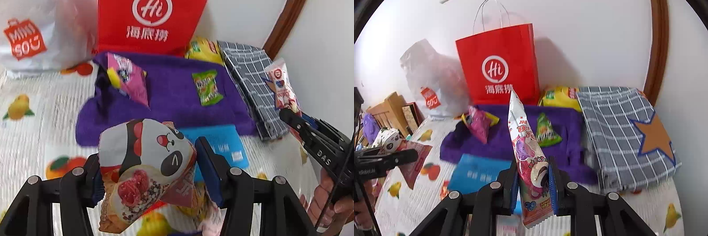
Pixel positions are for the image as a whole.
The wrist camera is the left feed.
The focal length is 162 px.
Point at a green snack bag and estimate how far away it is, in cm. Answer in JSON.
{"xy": [207, 86], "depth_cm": 35.3}
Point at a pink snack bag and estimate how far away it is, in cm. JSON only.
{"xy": [130, 84], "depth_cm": 29.4}
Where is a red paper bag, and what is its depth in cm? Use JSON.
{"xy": [151, 7], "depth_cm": 30.1}
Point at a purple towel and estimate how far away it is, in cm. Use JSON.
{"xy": [175, 100], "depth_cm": 35.6}
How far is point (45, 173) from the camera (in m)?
0.20
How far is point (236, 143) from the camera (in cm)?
24.7
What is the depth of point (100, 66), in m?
0.33
